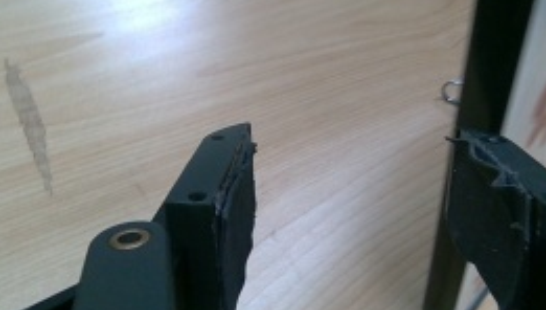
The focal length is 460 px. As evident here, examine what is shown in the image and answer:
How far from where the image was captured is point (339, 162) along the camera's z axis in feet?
0.78

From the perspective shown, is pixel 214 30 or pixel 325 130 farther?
pixel 214 30

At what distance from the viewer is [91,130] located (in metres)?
0.23

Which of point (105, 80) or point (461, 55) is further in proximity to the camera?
point (461, 55)

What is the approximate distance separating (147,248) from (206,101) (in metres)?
0.19

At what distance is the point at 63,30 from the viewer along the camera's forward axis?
274mm

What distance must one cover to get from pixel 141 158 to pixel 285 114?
0.08 metres

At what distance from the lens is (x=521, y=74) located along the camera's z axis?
0.11 metres

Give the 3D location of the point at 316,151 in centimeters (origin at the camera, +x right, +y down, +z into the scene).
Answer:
(2.4, -0.2, 24.0)

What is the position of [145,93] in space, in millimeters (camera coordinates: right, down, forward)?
(-69, -33, 252)

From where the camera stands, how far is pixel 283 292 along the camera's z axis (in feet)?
0.64

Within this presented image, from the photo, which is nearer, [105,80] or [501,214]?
[501,214]

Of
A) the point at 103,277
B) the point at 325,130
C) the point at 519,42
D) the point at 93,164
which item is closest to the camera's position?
the point at 103,277

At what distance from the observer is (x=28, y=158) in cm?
22.2

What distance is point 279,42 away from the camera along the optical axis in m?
0.29

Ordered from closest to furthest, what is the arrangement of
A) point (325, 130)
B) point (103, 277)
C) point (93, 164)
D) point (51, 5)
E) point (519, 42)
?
1. point (103, 277)
2. point (519, 42)
3. point (93, 164)
4. point (325, 130)
5. point (51, 5)

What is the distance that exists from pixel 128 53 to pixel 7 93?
65mm

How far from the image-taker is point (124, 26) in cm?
28.2

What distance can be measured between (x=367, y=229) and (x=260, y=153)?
66mm

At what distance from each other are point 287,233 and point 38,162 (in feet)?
0.40

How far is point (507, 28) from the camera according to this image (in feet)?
0.35

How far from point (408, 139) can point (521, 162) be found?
0.17 m

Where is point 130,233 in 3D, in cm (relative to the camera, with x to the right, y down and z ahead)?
(-2.2, 1.3, 7.4)
